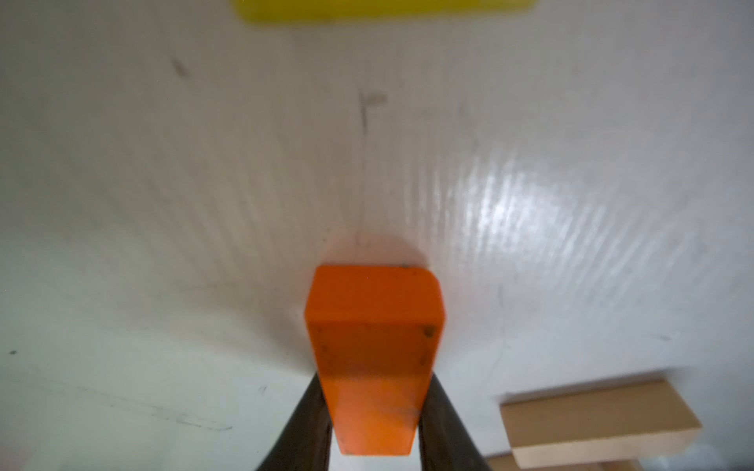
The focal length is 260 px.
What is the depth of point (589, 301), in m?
0.068
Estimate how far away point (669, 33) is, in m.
0.035
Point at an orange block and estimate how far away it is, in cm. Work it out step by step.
Pixel: (383, 344)
Opposite edges: (315, 360), (433, 361)
Size in pixels = sqrt((433 - 315)^2 + (361 - 360)^2) = 118 px
True size ≈ 2.7 cm
Depth = focal length * true size / size in pixels = 260 * 2.7 / 118 = 5.9 cm
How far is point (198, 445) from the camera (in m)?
0.149
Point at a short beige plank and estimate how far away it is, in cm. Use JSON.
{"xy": [637, 420], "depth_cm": 9.1}
